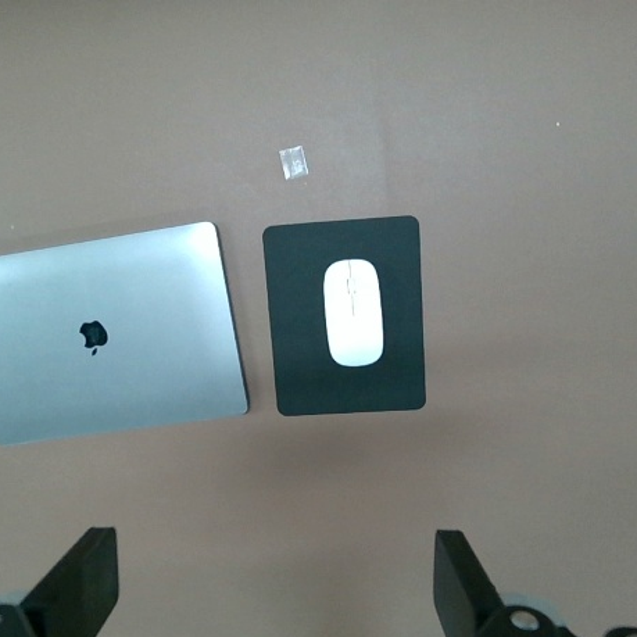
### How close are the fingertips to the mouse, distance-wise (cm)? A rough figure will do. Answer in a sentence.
Measured at the fingertips, my distance to the mouse is 42 cm.

